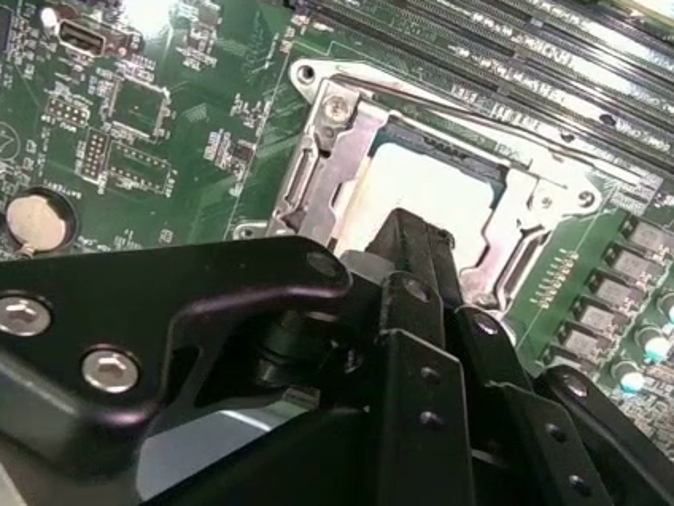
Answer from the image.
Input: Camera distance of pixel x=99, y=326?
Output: 8 centimetres
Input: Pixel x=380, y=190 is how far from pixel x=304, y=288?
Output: 10 centimetres
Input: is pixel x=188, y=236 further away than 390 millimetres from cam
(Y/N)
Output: N
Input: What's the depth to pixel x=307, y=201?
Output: 20 centimetres
